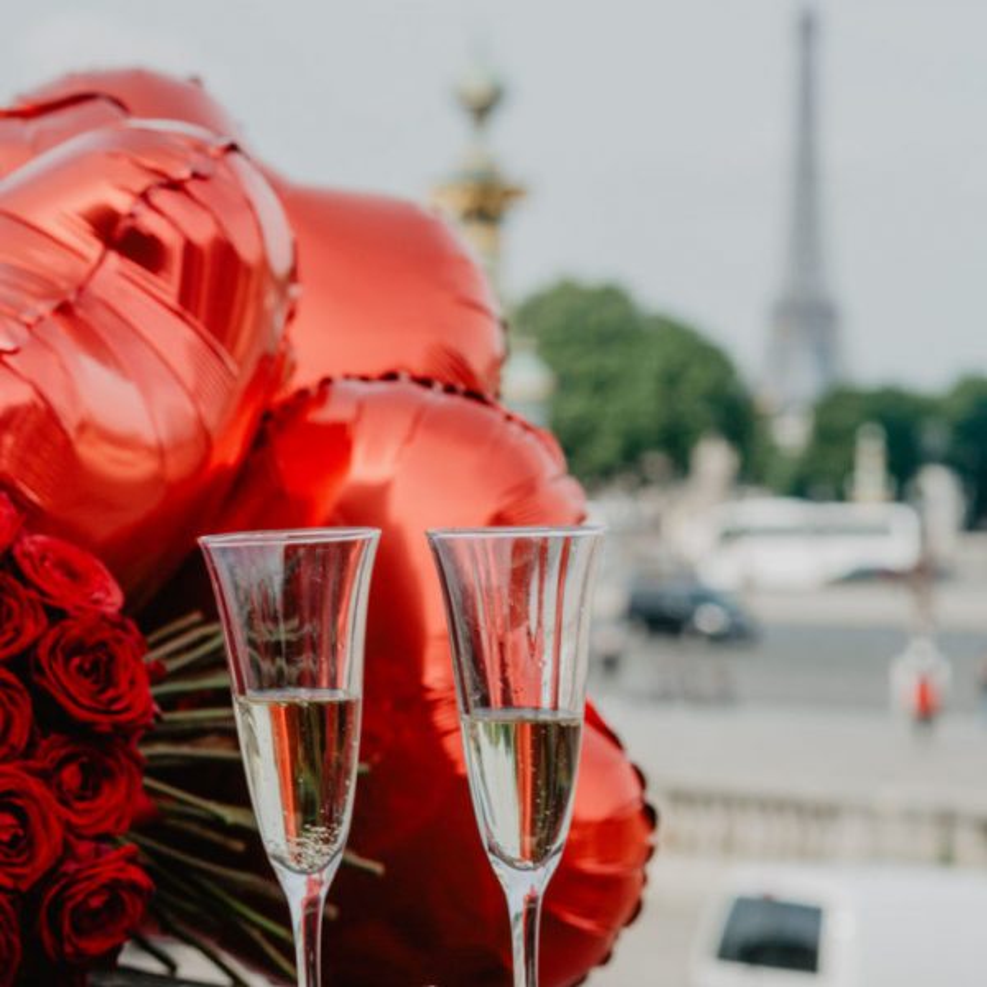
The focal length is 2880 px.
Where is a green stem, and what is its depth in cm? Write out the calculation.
Position in the image: (209, 867)
Edges: (130, 838), (280, 894)
Span in pixels = sqrt((280 - 130)**2 + (894 - 838)**2) = 160 px
Real span ~ 6.9 cm
Depth = focal length * real span / span in pixels = 2880 * 6.9 / 160 = 124.2 cm
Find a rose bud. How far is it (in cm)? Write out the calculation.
Position in the image: (92, 903)
Edges: (51, 958), (135, 847)
Span in pixels = sqrt((135 - 51)**2 + (958 - 847)**2) = 139 px
Real span ~ 5.8 cm
Depth = focal length * real span / span in pixels = 2880 * 5.8 / 139 = 120.2 cm
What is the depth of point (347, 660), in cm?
119.5
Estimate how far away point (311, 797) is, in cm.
119.5
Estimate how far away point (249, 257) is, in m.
1.243
